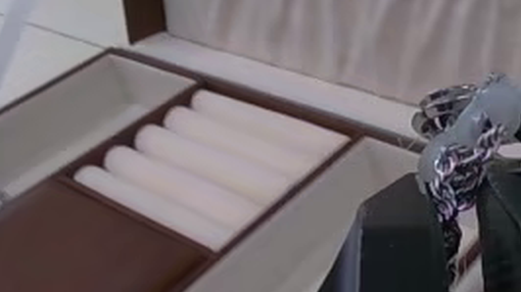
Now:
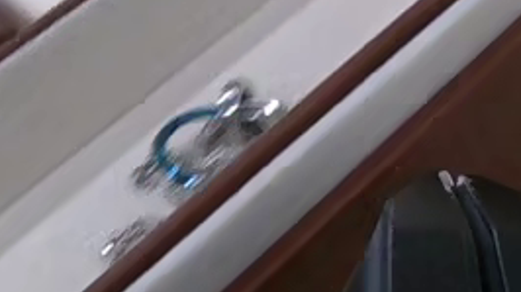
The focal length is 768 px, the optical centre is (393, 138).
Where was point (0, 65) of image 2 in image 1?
[205, 277]
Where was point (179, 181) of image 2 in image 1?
out of view
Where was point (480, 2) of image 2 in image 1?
hidden
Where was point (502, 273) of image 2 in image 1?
on the gripper
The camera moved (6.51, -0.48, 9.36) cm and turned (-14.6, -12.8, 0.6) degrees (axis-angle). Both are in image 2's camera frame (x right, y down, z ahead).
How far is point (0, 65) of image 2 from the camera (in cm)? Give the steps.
Match in image 1: (205, 277)
Lens distortion: small
Without the rotation = (205, 277) rotated by (14.6, 12.8, -0.6) degrees = (383, 79)
Parallax in x = 383 - 0 = 383 px
Pixels from centre = 383 - 393 = -10 px
Depth = (focal length · move right - pixels from centre · move ahead) / parallax = (768 · 6.51 - (-10) · 9.36) / 383 = (4999.68 - (-93.6)) / 383 = 5093.28 / 383 = 13.3 cm
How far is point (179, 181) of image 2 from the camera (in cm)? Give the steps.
Match in image 1: out of view, so can't triangulate
Estimated depth ≈ 13.8 cm
